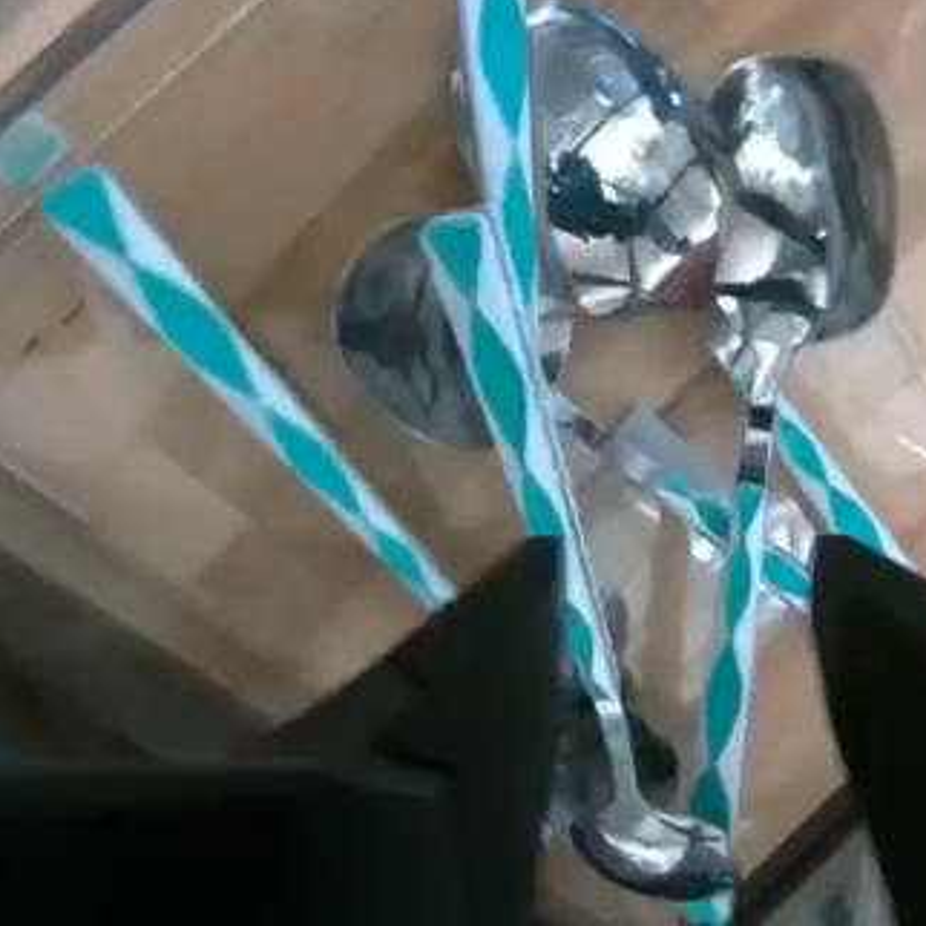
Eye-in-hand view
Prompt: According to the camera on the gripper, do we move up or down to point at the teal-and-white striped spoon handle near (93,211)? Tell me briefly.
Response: Move up in the image.

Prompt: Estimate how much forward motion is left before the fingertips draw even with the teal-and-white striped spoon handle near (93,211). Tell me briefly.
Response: Approx. 0.052 meters.

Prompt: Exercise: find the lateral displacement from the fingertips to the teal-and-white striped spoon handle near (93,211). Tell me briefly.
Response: Maybe 0.091 meters to the left.

